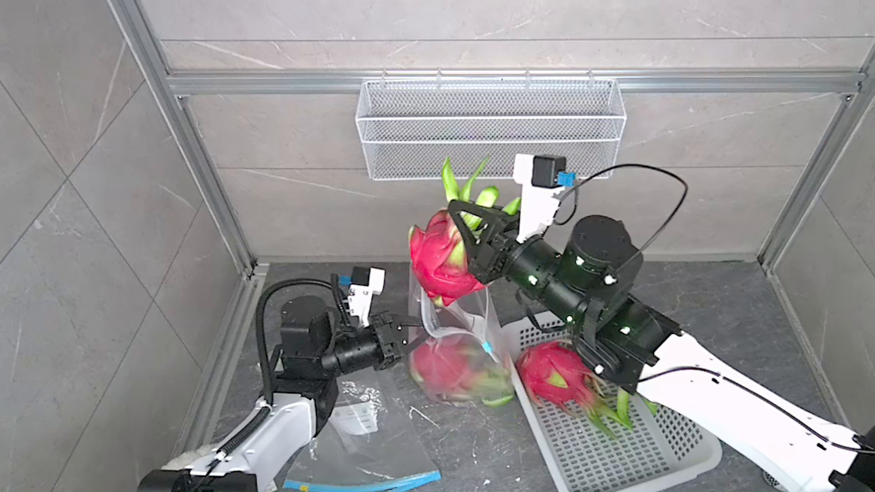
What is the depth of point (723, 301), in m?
1.160
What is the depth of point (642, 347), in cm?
53.1
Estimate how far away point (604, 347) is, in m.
0.542
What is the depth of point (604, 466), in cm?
91.4
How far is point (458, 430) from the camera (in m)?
0.968
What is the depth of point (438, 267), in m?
0.661
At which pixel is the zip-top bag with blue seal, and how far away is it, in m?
(367, 447), 0.943 m
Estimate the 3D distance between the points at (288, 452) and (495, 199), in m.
0.356
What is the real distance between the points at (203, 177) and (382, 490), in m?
0.690
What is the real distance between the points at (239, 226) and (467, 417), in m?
0.660
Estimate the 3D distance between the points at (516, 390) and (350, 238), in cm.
55.9
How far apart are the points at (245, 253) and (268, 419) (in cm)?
75.4
